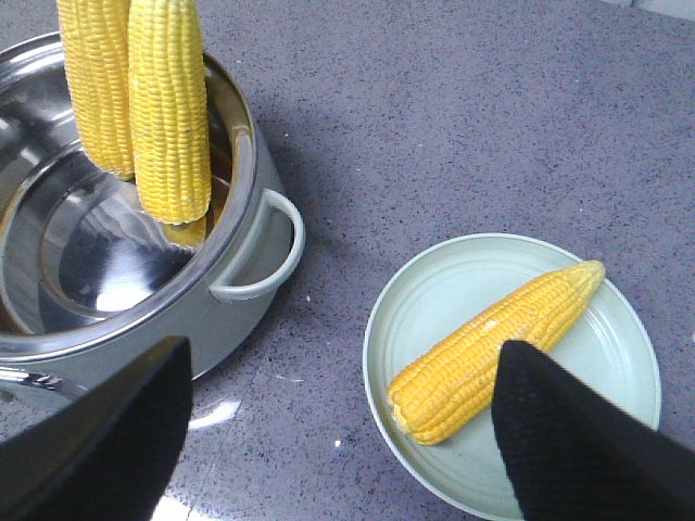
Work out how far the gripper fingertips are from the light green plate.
0.305 m in a straight line.
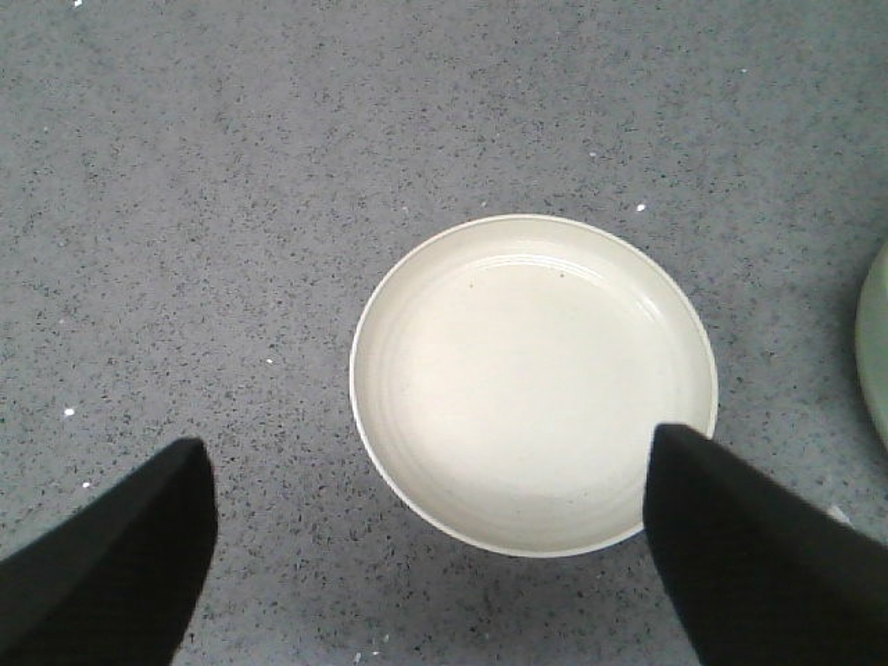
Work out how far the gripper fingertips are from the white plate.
0.276 m in a straight line.
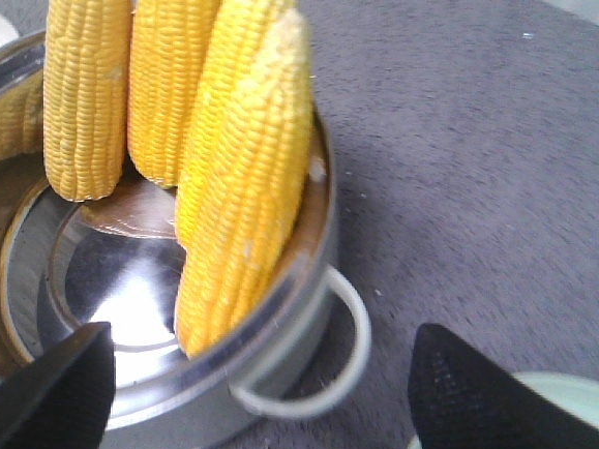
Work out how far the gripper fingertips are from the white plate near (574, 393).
0.256 m in a straight line.
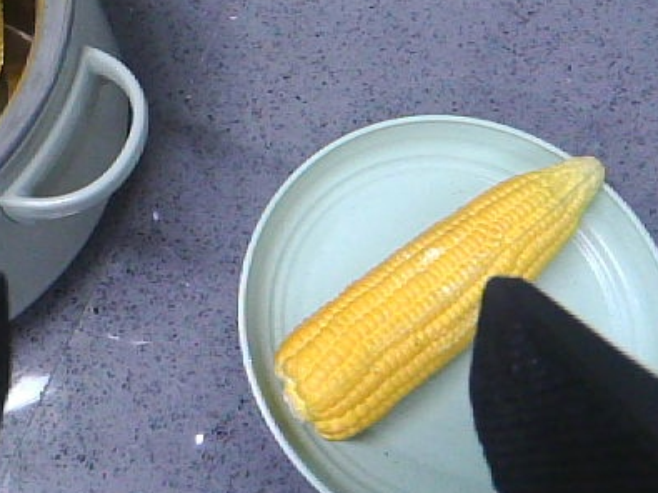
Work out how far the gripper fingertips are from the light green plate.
0.275 m in a straight line.
